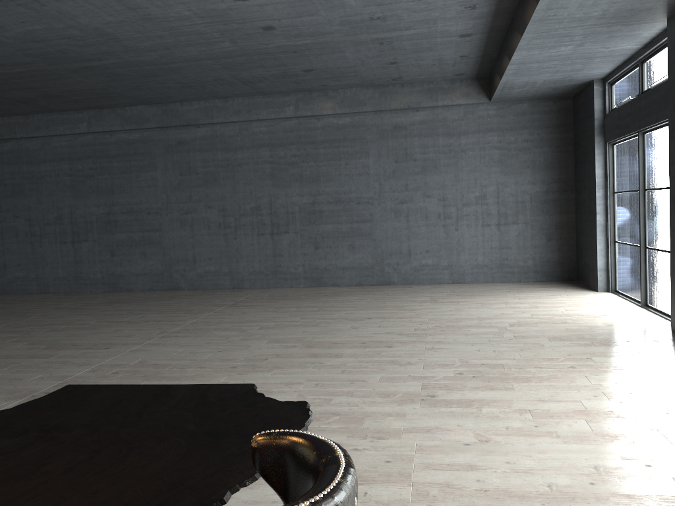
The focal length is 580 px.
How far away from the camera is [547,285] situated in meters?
11.8

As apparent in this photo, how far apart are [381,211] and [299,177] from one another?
78.3 inches

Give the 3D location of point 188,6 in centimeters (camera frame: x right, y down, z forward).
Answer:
(-188, -303, 735)

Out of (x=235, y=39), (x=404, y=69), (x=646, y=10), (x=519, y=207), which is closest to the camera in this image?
(x=646, y=10)

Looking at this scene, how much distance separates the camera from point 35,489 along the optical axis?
163 cm

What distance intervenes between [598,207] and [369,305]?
4.50 meters

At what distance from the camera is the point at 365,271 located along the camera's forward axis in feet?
42.6

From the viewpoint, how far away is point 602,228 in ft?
34.6

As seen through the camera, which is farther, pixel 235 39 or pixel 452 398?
pixel 235 39

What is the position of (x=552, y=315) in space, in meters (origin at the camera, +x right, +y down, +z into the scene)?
(3.17, 1.01, 8.64)

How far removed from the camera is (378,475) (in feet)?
12.0

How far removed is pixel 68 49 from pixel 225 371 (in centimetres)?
585

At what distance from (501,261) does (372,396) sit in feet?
26.2

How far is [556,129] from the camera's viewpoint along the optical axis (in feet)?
39.8

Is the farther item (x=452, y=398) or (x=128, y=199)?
(x=128, y=199)

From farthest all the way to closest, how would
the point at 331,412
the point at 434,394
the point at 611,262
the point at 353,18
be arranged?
1. the point at 611,262
2. the point at 353,18
3. the point at 434,394
4. the point at 331,412

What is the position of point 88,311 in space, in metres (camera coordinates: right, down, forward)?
(-4.74, 1.23, 11.09)

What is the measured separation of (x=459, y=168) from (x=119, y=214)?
798 centimetres

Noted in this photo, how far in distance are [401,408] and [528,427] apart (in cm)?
105

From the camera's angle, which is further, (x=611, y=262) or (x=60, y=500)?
(x=611, y=262)

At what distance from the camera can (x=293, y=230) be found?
13.2m

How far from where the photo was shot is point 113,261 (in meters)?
14.0

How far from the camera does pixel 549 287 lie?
11.5 metres
